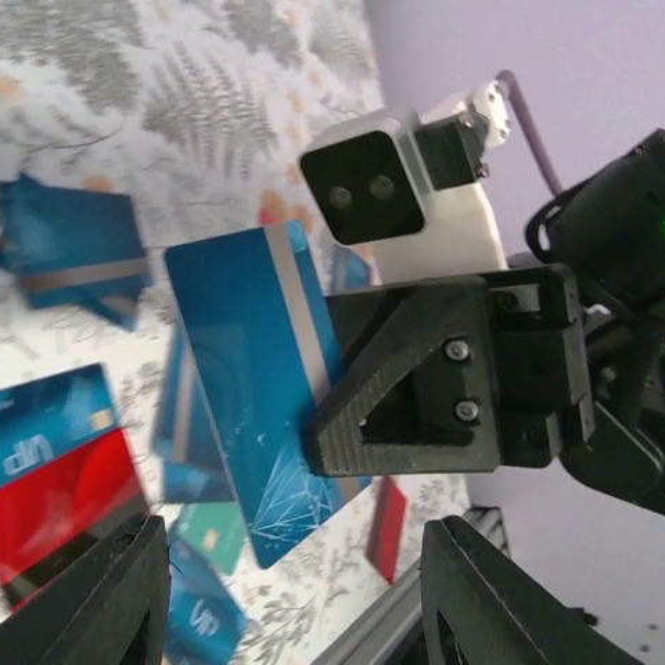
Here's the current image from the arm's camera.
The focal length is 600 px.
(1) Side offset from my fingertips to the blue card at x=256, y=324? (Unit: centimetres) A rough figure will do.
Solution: Estimate: 1 cm left.
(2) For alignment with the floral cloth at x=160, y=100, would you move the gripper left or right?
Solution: The floral cloth at x=160, y=100? left.
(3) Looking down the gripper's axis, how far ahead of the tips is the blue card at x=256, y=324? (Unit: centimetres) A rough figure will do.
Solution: That'd be 7 cm.
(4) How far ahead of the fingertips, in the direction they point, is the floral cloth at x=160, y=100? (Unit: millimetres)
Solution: About 339 mm, forward only.
